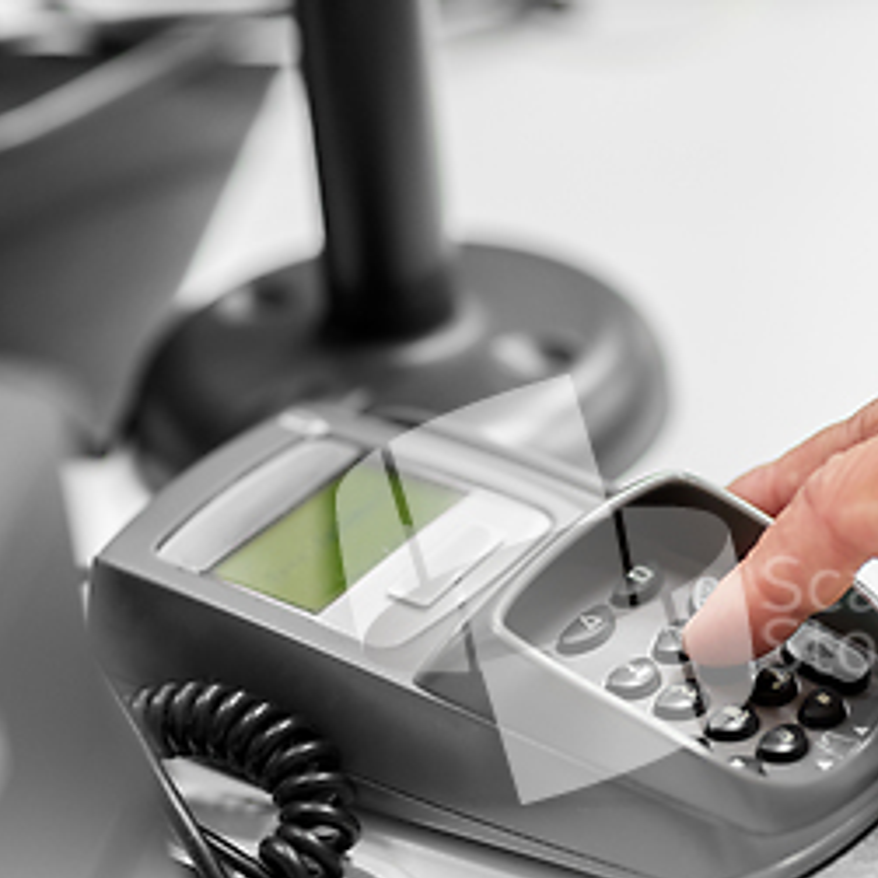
<question>How long would the metal base be if I held it up to a ruler, in metres?</question>
<answer>0.139 meters</answer>
<question>ok so the metal base and the payment terminal, which one is further away from the camera in this shot</question>
<answer>The metal base</answer>
